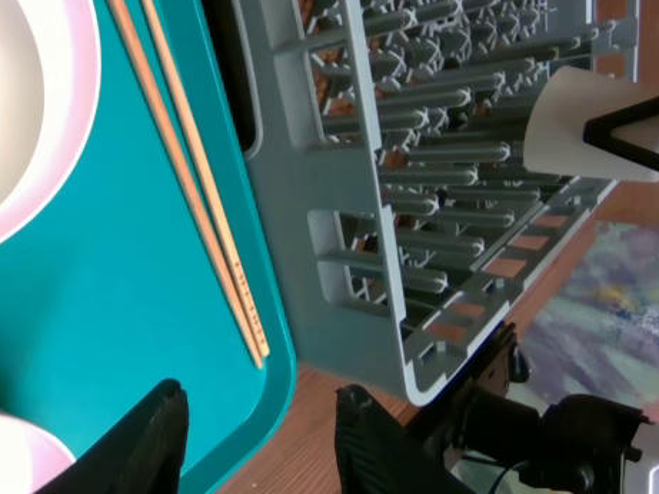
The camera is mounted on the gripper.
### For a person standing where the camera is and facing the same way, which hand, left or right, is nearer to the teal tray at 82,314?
left

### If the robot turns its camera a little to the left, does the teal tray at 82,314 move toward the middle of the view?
yes

